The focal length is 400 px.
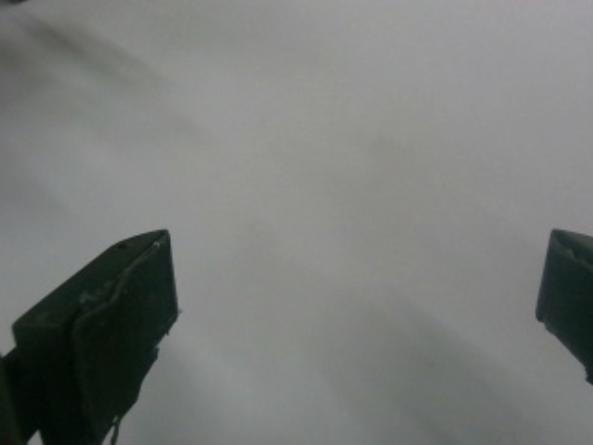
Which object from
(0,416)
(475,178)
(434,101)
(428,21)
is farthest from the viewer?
(428,21)

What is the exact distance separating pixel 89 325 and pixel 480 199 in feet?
0.474

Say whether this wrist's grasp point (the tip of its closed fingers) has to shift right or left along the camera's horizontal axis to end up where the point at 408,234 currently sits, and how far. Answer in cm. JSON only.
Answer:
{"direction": "right", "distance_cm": 2.8}

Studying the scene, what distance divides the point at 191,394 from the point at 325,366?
1.78 inches

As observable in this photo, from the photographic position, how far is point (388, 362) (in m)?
0.132

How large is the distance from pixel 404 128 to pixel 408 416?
12.1 cm

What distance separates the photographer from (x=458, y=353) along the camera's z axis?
0.130m

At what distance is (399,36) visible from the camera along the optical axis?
22.0 cm

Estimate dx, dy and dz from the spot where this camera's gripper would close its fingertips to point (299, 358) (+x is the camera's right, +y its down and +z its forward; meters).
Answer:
(-0.015, 0.040, 0.025)

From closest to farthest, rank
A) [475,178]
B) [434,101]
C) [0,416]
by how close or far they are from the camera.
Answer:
[0,416] < [475,178] < [434,101]

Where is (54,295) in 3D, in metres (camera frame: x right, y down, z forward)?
(-0.039, 0.012, 0.068)

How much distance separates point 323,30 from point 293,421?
0.204 meters

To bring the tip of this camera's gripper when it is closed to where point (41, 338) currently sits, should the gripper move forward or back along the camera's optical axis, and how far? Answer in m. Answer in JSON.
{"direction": "back", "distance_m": 0.051}

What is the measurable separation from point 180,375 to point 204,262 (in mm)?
43

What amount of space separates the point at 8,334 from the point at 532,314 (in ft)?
0.624

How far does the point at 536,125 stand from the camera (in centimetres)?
17.4

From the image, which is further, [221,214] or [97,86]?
[97,86]

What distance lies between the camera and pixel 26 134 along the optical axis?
0.214 meters

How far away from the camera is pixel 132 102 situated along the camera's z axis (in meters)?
0.217

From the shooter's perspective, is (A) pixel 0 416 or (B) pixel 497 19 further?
(B) pixel 497 19

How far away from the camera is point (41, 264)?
0.561ft

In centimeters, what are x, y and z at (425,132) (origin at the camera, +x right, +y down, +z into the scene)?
(5.9, -4.1, 18.0)

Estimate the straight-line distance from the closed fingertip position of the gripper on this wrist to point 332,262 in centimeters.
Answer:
4.3

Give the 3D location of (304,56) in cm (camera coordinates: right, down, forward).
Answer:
(0.5, -9.1, 22.1)

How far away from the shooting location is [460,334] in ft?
0.436

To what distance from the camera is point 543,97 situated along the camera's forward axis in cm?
18.1

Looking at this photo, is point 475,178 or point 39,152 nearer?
point 475,178
